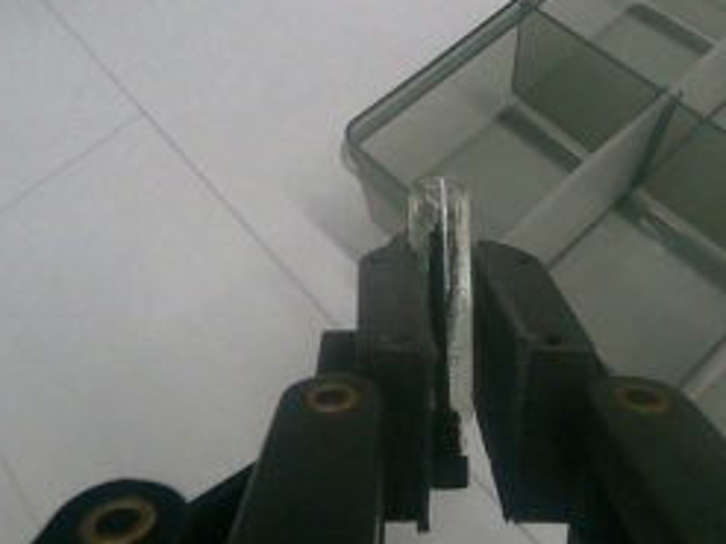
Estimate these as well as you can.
| compartment box (x, y) | column 395, row 136 |
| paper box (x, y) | not in the image |
